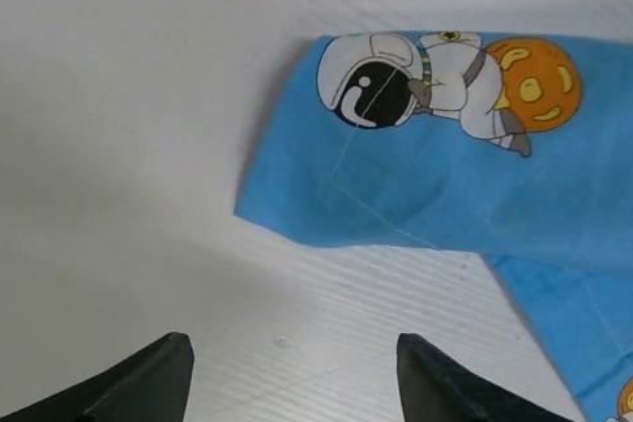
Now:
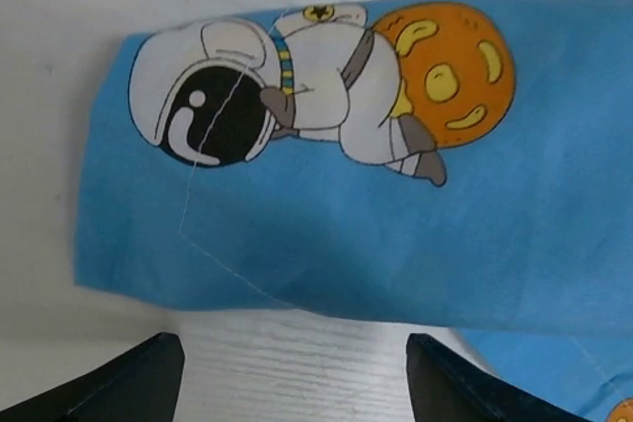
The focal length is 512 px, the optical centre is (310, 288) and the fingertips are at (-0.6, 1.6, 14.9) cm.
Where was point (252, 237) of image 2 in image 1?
[389, 182]
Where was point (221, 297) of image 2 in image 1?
[353, 232]
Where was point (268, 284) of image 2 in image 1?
[396, 218]
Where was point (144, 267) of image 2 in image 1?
[294, 204]
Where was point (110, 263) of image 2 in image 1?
[267, 199]
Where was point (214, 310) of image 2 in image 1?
[346, 245]
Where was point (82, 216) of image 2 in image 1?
[257, 161]
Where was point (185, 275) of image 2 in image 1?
[328, 211]
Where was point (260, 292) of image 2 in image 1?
[389, 224]
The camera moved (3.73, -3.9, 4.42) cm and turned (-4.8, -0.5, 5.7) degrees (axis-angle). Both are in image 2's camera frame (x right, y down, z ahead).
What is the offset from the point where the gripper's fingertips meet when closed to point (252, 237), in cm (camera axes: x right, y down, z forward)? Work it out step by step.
In image 1: (389, 182)
Lens distortion: small
Corrected for the turn = (389, 182) rotated by (4.8, 0.5, -5.7) degrees = (382, 128)
Disparity in x = 382 - 252 = 130 px
Pixels from centre = 382 - 310 = 72 px
Depth = (focal length * move right - pixels from centre * move ahead) / disparity = (512 * 3.73 - 72 * 4.42) / 130 = (1909.76 - 318.24) / 130 = 1591.52 / 130 = 12.2 cm
Right of the camera = (x - centre x) * depth / focal length = (252 - 310) * 12.2 / 512 = -1.4 cm
Down from the camera = (y - centre y) * depth / focal length = (237 - 288) * 12.2 / 512 = -1.2 cm
Offset = (right, down, depth) - fingertips = (-1.4, -1.2, 12.2) - (-0.6, 1.6, 14.9) = (-0.8, -2.8, -2.7) cm
Between the fingers? no
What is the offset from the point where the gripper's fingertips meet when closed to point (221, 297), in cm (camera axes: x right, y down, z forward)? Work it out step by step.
In image 1: (353, 232)
Lens distortion: small
Corrected for the turn = (353, 232) rotated by (4.8, 0.5, -5.7) degrees = (350, 184)
Disparity in x = 350 - 221 = 129 px
Pixels from centre = 350 - 310 = 40 px
Depth = (focal length * move right - pixels from centre * move ahead) / disparity = (512 * 3.73 - 40 * 4.42) / 129 = (1909.76 - 176.8) / 129 = 1732.96 / 129 = 13.4 cm
Right of the camera = (x - centre x) * depth / focal length = (221 - 310) * 13.4 / 512 = -2.3 cm
Down from the camera = (y - centre y) * depth / focal length = (297 - 288) * 13.4 / 512 = 0.2 cm
Offset = (right, down, depth) - fingertips = (-2.3, 0.2, 13.4) - (-0.6, 1.6, 14.9) = (-1.7, -1.4, -1.5) cm
Between the fingers? no
